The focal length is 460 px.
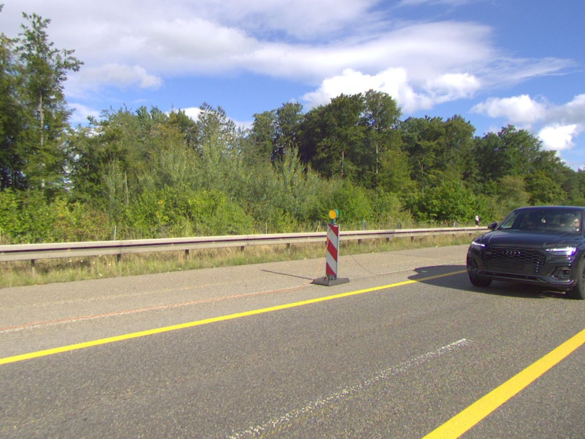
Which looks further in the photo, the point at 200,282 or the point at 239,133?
the point at 239,133

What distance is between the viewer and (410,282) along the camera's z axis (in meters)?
9.91

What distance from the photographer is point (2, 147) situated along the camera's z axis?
61.1 metres

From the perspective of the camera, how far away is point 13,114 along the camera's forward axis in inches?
2345

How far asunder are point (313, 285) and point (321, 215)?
2041 centimetres

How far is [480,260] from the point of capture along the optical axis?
31.3 feet

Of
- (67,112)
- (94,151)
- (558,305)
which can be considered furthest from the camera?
(67,112)

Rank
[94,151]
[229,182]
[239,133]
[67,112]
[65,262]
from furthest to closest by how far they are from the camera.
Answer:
[239,133] → [67,112] → [94,151] → [229,182] → [65,262]

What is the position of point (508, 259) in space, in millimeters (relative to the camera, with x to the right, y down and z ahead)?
(3850, 688, 9049)

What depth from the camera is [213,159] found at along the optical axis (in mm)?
31728

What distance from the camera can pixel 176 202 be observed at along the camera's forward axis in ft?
85.8

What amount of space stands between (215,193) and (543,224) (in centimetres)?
1827

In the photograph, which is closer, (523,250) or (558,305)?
(558,305)

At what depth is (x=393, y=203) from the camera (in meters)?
42.3

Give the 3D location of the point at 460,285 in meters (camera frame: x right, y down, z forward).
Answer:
(3.30, 1.27, 9.83)

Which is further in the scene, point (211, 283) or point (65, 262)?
point (65, 262)

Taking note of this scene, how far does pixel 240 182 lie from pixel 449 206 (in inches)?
697

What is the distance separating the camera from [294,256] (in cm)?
1414

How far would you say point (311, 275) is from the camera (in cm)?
1047

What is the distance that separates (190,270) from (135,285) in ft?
7.35

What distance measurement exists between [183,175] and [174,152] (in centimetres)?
273

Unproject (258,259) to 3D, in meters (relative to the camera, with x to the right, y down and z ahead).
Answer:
(-0.98, 1.08, 12.95)

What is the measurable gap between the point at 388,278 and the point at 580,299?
3311 millimetres
